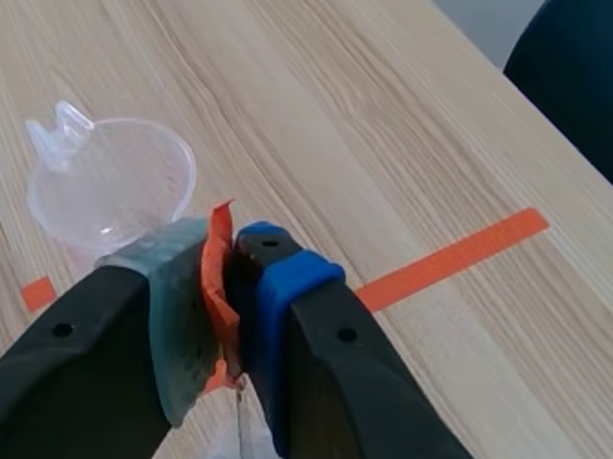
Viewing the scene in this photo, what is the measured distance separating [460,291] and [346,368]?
399 millimetres

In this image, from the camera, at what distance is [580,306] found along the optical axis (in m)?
0.465

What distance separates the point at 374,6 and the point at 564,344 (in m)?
0.333

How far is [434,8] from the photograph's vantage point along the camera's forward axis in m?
0.620

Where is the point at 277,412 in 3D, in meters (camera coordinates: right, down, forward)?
(-0.004, 0.027, 0.105)

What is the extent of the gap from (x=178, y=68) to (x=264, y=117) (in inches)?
3.46

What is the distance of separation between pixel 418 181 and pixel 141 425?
0.431m

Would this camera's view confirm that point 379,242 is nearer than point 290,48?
Yes

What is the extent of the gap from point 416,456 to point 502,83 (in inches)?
21.38

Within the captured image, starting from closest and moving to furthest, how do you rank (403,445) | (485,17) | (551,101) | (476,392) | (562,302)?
1. (403,445)
2. (476,392)
3. (562,302)
4. (551,101)
5. (485,17)

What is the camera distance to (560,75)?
0.623 metres

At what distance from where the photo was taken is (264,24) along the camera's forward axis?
60.5 centimetres

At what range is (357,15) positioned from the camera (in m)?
0.615

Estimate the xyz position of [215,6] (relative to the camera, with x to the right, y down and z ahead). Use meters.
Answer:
(-0.079, -0.193, 0.618)

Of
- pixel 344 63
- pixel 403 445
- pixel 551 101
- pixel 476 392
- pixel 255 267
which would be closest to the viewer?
pixel 403 445

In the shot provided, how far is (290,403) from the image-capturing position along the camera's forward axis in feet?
0.338

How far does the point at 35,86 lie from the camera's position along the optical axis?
0.561 metres

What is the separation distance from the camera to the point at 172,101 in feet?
1.823

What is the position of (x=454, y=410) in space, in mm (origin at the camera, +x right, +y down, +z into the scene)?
(88, 107, 424)

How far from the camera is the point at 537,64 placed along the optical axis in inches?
25.14

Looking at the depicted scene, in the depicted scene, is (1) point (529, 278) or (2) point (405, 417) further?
(1) point (529, 278)

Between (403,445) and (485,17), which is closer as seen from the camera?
(403,445)

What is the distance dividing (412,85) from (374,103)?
37mm
